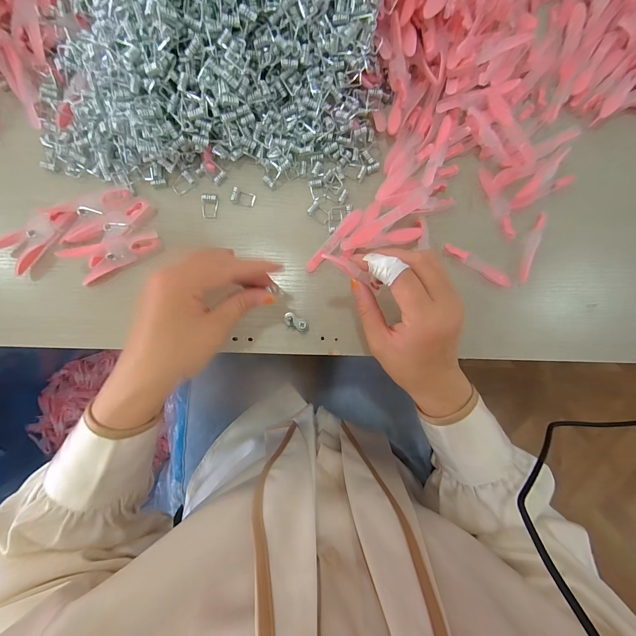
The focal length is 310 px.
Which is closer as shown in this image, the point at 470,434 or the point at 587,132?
the point at 470,434

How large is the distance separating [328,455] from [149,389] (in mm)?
178

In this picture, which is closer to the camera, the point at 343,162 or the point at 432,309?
the point at 432,309

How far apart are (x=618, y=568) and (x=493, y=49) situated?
156.6cm

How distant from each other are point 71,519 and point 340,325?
0.265 m

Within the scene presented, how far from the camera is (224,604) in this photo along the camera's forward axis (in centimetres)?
17.7

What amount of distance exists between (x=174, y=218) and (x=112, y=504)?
0.257 metres

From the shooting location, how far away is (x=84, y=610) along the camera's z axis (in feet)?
0.554

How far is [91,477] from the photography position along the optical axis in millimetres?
233

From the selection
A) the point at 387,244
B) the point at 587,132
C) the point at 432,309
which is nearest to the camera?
the point at 432,309

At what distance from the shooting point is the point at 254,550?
203mm

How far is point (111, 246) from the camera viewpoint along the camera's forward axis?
11.01 inches

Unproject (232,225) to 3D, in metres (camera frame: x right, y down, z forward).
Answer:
(-0.084, -0.091, 0.307)

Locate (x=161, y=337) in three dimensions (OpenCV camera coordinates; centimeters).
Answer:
(-10.6, 1.3, 21.2)

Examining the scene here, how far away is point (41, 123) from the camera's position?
0.298m

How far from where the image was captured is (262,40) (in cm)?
26.9

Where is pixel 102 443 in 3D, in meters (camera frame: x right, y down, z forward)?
(-0.155, 0.090, 0.224)

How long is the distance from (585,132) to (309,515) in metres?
0.480

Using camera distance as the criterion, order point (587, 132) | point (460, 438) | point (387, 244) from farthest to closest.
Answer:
1. point (587, 132)
2. point (387, 244)
3. point (460, 438)

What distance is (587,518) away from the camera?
1.035m

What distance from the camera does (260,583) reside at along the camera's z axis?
0.596 ft

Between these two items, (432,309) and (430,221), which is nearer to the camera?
(432,309)

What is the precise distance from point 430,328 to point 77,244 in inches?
12.73
